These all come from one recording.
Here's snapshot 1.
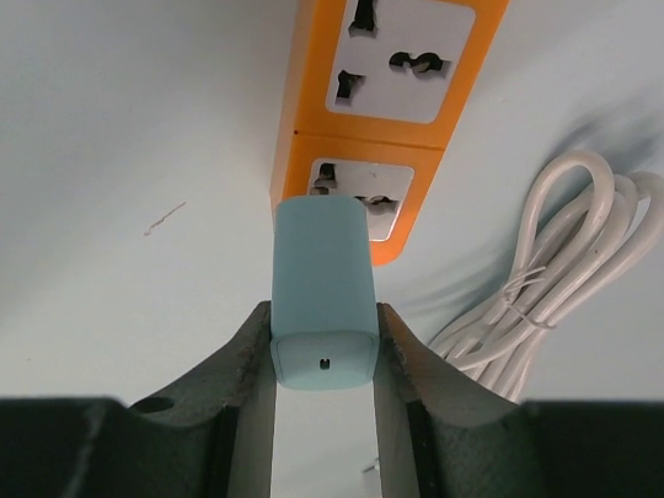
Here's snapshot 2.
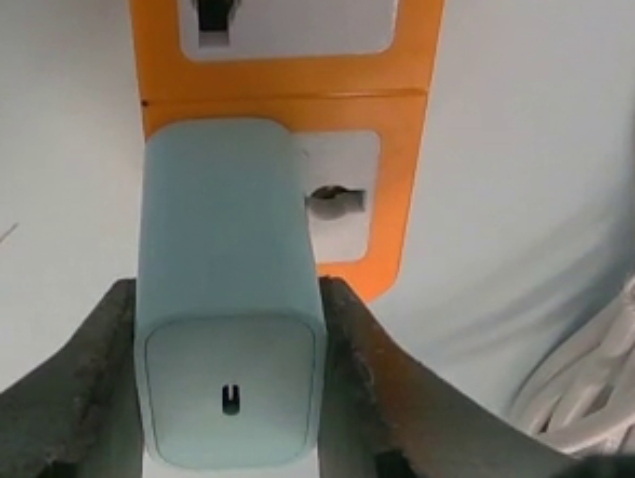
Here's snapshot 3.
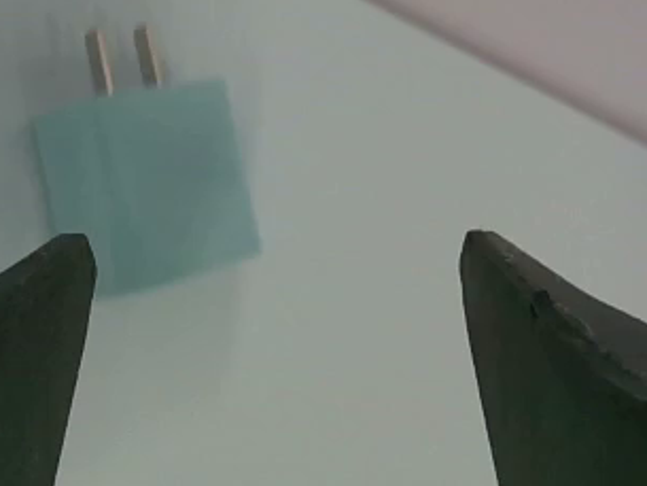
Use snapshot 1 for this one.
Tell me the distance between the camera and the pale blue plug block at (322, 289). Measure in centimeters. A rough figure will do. 12 centimeters.
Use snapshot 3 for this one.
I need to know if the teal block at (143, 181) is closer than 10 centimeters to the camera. No.
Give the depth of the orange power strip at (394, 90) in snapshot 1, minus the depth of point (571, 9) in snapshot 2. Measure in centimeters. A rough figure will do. -4 centimeters.
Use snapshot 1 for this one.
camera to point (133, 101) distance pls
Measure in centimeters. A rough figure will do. 16 centimeters.
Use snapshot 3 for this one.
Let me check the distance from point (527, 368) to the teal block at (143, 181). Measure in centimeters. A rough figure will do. 9 centimeters.
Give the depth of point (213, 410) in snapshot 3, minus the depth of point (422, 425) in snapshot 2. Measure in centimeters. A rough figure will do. 11 centimeters.
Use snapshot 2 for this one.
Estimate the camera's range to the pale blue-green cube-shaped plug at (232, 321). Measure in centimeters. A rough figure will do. 12 centimeters.
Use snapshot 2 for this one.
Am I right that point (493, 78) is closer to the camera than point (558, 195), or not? Yes.
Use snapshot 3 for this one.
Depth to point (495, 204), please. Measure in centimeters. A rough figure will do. 27 centimeters.
